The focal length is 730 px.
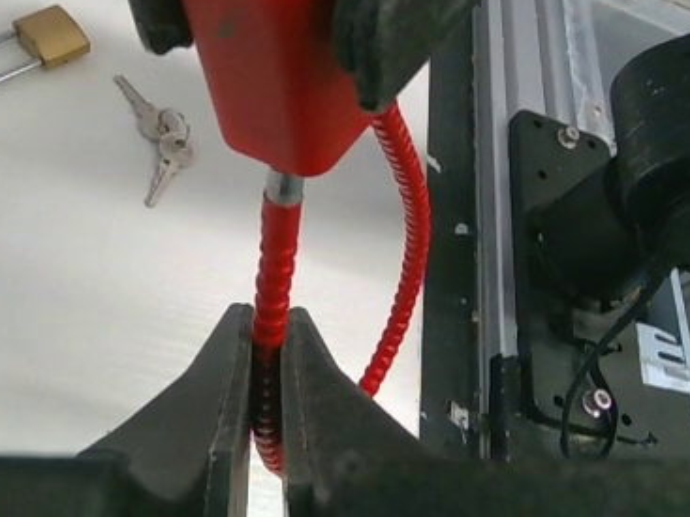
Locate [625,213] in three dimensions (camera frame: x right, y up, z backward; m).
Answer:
(0.130, 0.021, -0.352)

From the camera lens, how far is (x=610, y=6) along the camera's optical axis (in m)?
0.582

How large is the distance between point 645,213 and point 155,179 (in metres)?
0.224

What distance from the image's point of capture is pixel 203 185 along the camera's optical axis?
356 millimetres

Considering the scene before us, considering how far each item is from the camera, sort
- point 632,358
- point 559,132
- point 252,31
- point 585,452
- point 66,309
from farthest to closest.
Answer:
point 559,132, point 632,358, point 585,452, point 66,309, point 252,31

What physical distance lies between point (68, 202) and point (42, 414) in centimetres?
9.7

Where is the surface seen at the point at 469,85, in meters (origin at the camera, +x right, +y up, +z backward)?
(0.083, 0.117, -0.499)

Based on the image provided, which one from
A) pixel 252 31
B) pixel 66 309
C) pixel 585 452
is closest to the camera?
pixel 252 31

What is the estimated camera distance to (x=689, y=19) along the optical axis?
625mm

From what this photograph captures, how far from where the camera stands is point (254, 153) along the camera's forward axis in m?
0.084

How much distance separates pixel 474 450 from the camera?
371 millimetres

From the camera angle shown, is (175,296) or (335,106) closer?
(335,106)

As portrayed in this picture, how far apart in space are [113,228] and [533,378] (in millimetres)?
215

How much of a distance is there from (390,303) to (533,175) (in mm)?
133

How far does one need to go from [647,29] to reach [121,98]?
17.14 inches

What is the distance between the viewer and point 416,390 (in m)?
0.352

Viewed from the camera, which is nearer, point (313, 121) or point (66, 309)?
point (313, 121)

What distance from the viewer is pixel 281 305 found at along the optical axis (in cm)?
11.7

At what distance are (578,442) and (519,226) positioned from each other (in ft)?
0.393

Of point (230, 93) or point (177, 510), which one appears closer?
point (177, 510)

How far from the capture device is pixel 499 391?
373 mm

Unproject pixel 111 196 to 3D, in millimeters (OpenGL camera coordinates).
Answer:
(-109, 29, -332)

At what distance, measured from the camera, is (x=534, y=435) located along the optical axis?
1.199ft
